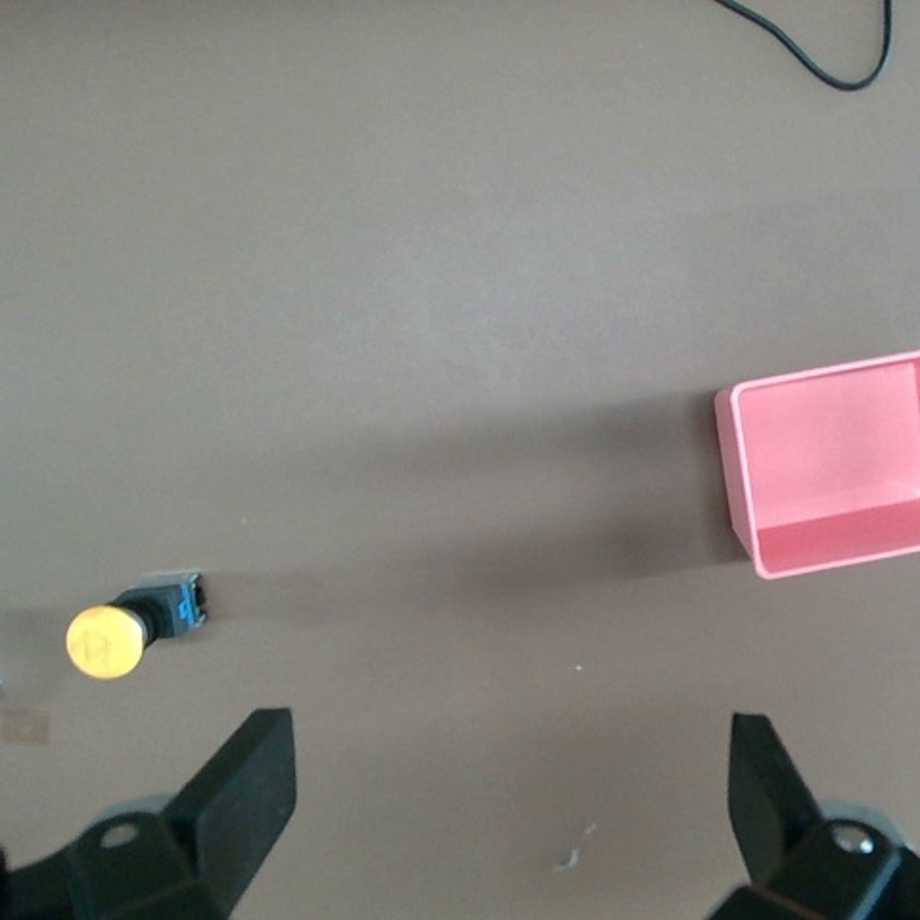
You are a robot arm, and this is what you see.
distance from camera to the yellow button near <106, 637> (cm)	38
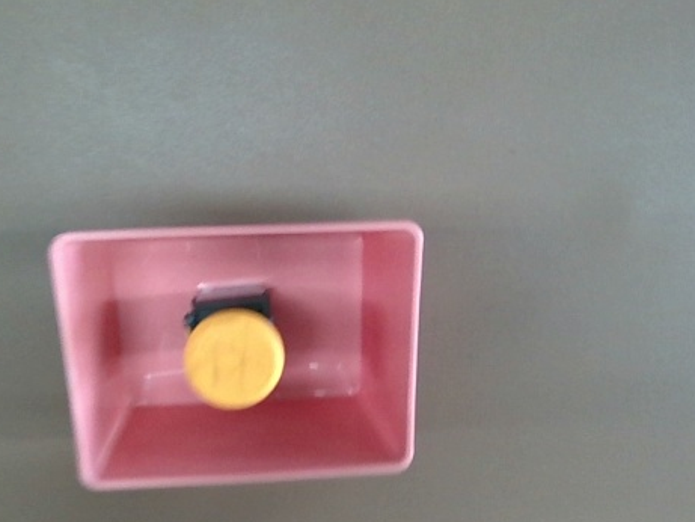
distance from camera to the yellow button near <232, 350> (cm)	22
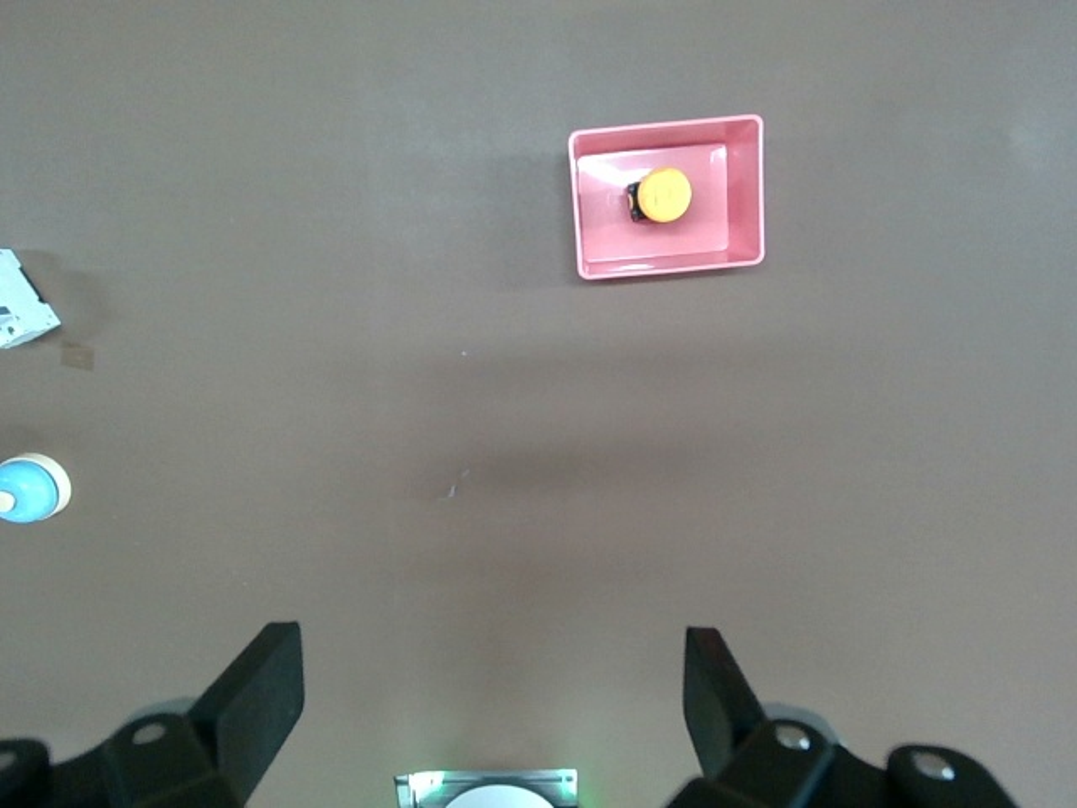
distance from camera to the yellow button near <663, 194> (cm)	48
